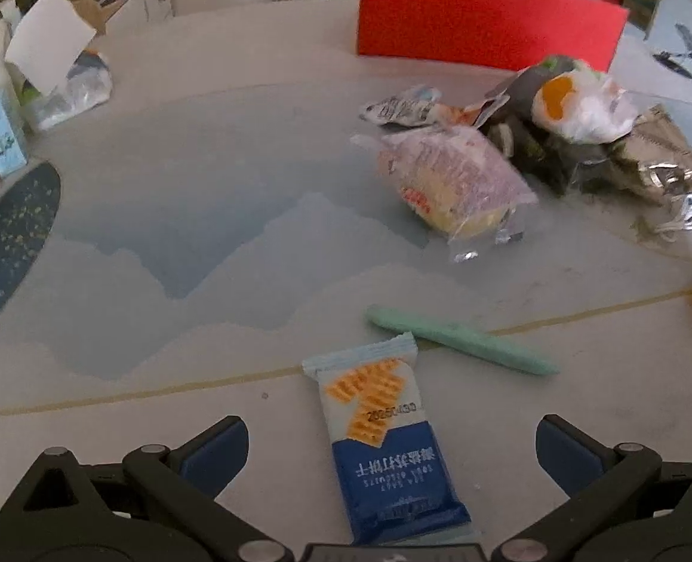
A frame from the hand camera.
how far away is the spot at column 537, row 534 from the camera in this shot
2.3 inches
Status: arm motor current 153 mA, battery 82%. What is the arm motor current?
The arm motor current is 153 mA.
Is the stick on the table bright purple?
No, the stick on the table is light green.
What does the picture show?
A gripper is over a pale tabletop with a blue and white biscuit packet, a light green stick, a wrapped snack, some crumpled wrappers and a red object at the back.
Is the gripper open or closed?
The gripper is open, with its two fingers spread apart.
